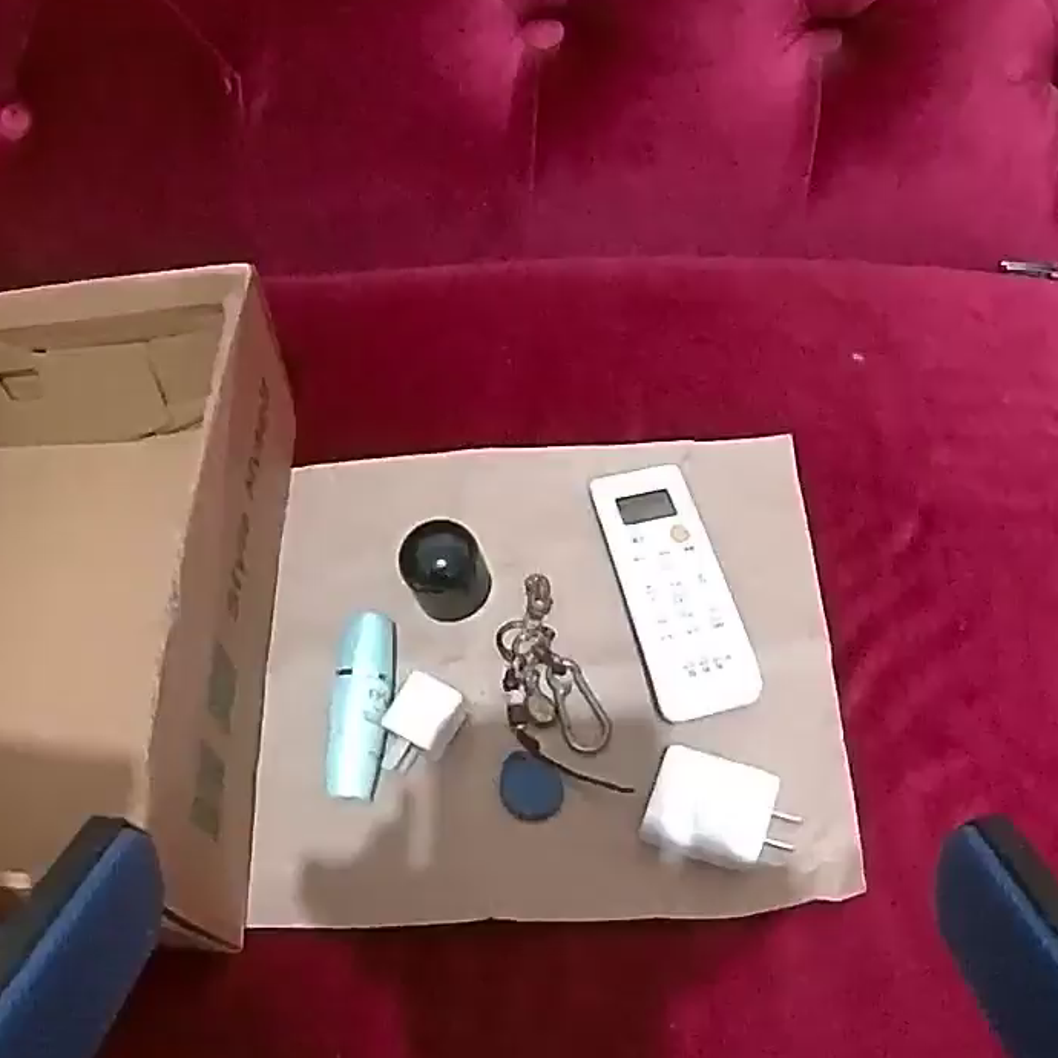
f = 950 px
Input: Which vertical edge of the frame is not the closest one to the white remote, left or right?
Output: left
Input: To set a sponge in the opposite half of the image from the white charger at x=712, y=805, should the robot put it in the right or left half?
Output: left
